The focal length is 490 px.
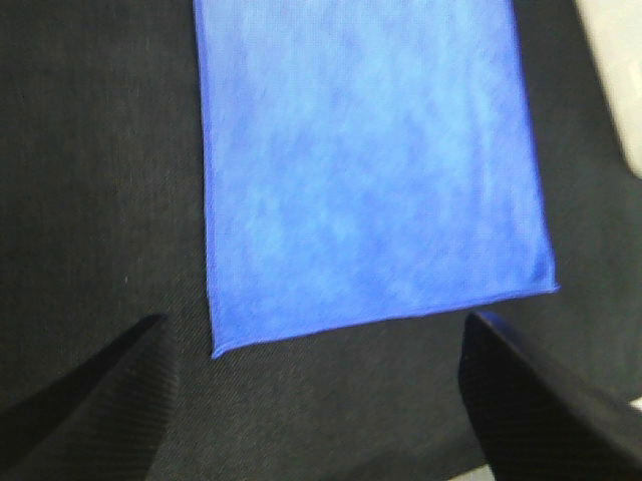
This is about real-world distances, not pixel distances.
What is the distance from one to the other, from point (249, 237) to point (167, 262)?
0.164ft

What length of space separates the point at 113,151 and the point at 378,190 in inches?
7.00

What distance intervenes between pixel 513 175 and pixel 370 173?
168mm

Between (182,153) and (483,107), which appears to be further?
(483,107)

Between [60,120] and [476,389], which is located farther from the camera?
[60,120]

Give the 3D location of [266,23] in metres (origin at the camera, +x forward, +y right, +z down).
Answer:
(0.320, -0.034, -0.126)

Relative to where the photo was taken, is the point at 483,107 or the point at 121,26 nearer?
the point at 121,26

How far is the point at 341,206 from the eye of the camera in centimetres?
33.3

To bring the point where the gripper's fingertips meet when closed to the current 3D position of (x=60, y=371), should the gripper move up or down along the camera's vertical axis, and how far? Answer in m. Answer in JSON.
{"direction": "down", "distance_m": 0.038}

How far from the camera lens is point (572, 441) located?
2.93 inches

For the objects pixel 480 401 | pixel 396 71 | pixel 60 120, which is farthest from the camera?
pixel 396 71

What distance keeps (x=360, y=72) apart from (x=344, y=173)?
79mm

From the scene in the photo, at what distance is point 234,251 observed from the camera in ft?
0.933

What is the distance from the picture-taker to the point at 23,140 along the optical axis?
0.235 m

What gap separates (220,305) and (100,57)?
0.478 feet

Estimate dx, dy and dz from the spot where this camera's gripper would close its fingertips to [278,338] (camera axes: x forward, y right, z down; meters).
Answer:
(0.172, -0.024, 0.039)

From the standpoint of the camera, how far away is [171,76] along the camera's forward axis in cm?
28.0

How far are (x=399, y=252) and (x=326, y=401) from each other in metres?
0.115

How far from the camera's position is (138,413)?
0.318 feet

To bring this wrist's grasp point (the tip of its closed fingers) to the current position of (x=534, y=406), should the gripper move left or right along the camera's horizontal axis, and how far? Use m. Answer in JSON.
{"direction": "right", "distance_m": 0.038}

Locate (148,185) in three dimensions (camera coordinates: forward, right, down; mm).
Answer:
(263, -90, -17)

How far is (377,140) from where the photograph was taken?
36.0 centimetres

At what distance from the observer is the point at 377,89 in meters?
0.367

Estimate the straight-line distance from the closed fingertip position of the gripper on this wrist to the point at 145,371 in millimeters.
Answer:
41

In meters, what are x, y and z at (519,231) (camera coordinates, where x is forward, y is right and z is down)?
(0.441, 0.177, 0.012)

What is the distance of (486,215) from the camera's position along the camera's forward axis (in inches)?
16.42

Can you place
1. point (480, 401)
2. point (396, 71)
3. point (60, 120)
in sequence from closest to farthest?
point (480, 401) → point (60, 120) → point (396, 71)
